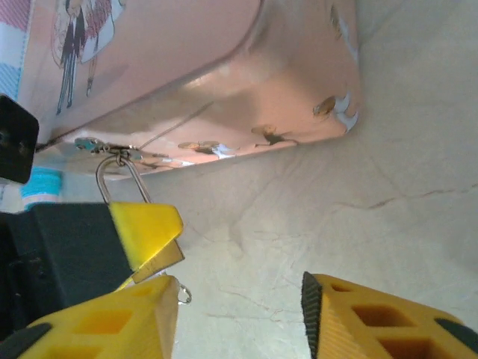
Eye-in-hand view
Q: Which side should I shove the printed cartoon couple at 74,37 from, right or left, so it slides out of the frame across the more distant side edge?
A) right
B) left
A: B
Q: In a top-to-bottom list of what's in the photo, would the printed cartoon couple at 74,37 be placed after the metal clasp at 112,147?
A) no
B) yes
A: A
